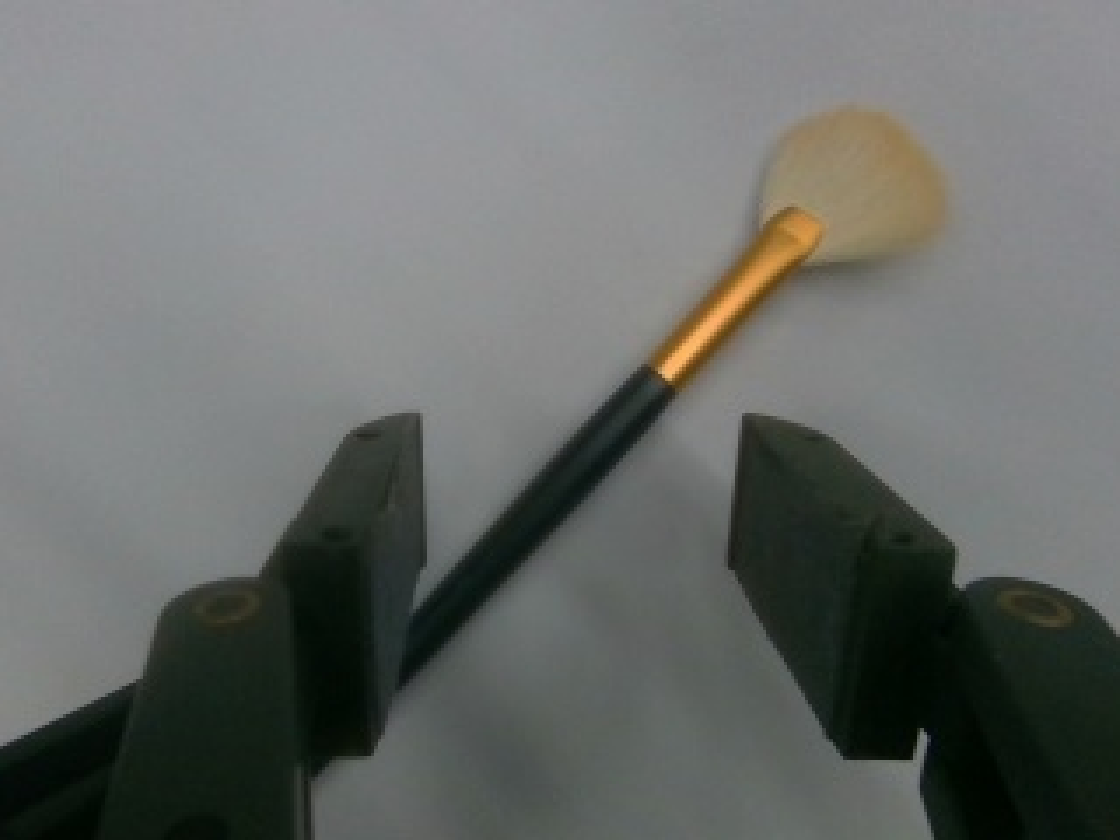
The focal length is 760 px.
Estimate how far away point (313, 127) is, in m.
0.12
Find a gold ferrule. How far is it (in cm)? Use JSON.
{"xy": [785, 239], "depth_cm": 11.7}
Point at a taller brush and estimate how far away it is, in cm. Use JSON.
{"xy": [852, 183], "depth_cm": 11.9}
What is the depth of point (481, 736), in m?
0.12
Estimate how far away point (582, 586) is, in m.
0.12
